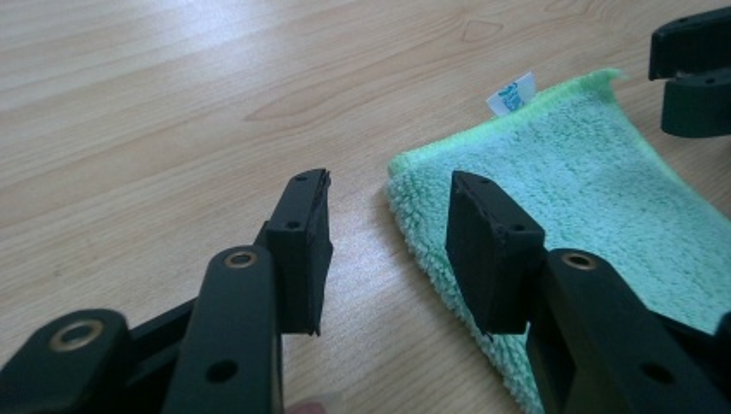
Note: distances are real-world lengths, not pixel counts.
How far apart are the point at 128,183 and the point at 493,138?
0.482 feet

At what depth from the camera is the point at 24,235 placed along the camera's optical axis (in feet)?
0.412

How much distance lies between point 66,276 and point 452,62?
7.42 inches

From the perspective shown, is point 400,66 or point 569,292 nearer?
point 569,292

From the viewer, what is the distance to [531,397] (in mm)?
105

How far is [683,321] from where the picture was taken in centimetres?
12.8

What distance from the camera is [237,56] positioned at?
17.6 cm

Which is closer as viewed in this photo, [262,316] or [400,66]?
[262,316]

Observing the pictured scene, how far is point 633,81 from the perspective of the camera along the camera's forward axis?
0.685ft

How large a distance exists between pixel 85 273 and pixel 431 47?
7.20 inches

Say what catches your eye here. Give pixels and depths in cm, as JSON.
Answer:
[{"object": "small white tag", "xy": [512, 95], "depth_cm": 17.9}]

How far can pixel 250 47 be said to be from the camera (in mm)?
180

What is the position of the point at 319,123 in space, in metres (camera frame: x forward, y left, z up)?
(0.164, 0.020, 0.037)

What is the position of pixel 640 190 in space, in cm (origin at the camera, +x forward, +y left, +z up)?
(16.0, -11.8, 0.7)

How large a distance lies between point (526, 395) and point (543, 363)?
0.157 feet

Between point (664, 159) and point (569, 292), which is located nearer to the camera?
point (569, 292)

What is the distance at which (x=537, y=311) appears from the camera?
72 millimetres

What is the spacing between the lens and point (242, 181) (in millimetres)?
146
